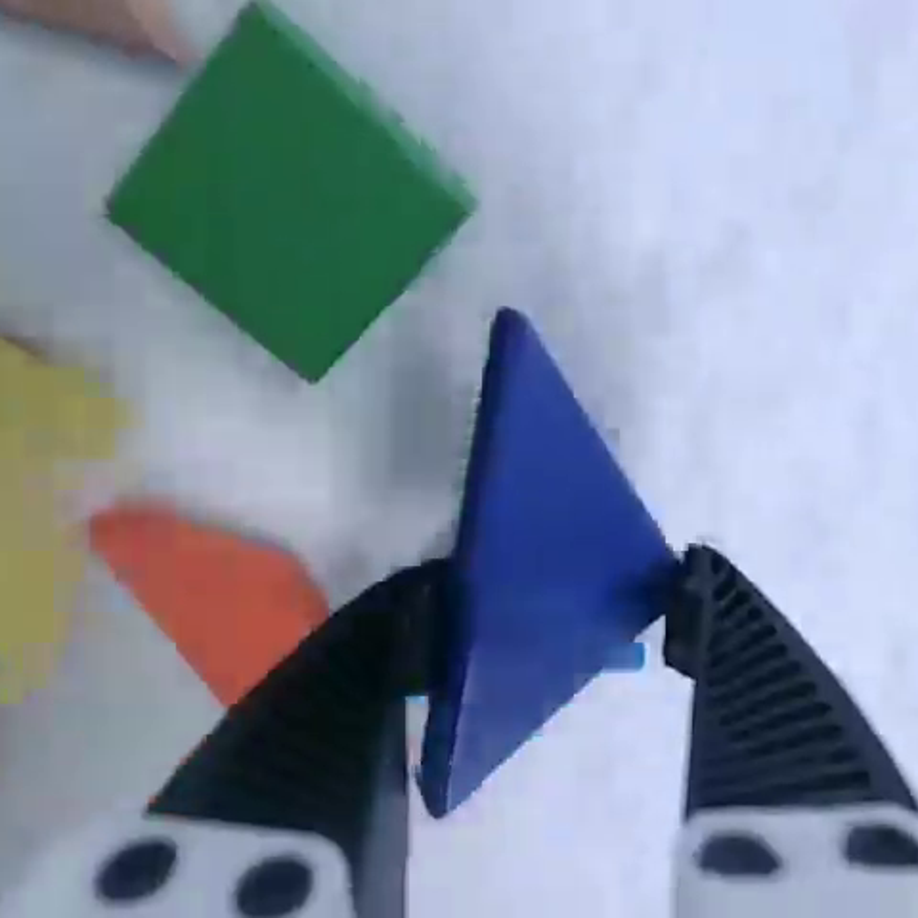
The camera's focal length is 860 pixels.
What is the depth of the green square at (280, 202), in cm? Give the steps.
Actual size ≈ 3.6 cm
Edges: (204, 295), (370, 95)
Apparent size = √((370 - 204)² + (295 - 95)²) = 260 px
Distance from the camera = focal length × actual size / apparent size = 860 × 3.6 / 260 = 11.9 cm
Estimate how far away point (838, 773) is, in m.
0.09
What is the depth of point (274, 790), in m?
0.08
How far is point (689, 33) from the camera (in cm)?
11.0
